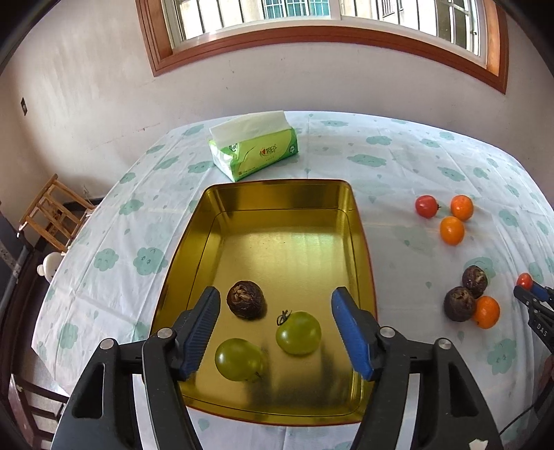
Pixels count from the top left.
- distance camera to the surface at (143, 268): 24.5 cm
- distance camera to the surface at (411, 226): 23.7 cm
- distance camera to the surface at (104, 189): 128.4 cm
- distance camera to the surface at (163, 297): 16.4 cm
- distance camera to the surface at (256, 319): 19.2 cm
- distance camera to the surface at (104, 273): 24.7 cm
